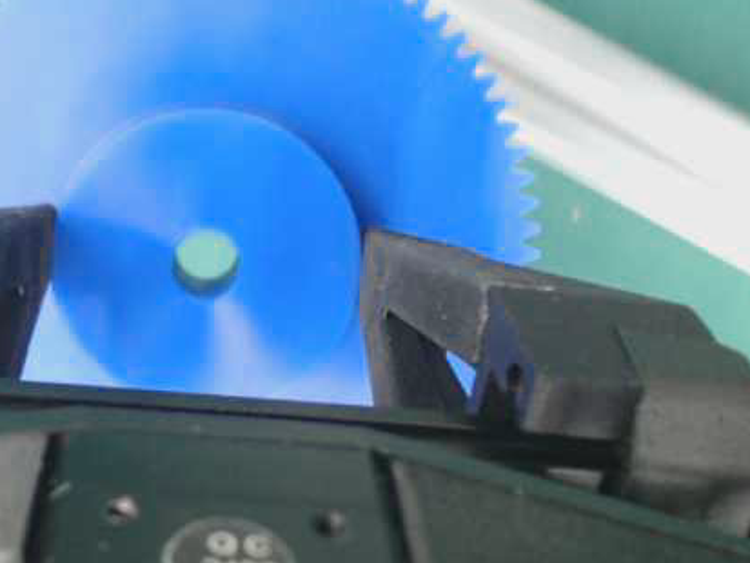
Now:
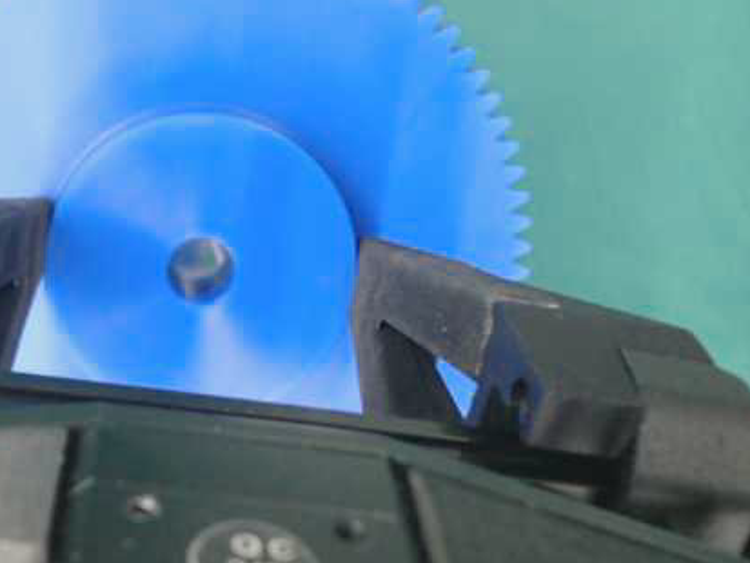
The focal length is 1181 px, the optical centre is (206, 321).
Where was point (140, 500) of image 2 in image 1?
moved
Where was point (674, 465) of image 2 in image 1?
moved
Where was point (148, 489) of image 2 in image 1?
moved
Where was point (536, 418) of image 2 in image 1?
moved
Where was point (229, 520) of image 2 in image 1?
moved
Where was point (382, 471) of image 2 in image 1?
on the gripper
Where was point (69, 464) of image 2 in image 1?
on the gripper
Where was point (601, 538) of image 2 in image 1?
on the gripper
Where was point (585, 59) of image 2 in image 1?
out of view
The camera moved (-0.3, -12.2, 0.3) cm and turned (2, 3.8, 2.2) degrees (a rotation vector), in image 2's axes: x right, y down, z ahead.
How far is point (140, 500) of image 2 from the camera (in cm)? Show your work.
Match in image 1: it moved, so can't triangulate
Estimated depth ≈ 8.8 cm
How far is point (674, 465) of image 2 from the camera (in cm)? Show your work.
Match in image 1: it moved, so can't triangulate
Estimated depth ≈ 11.5 cm
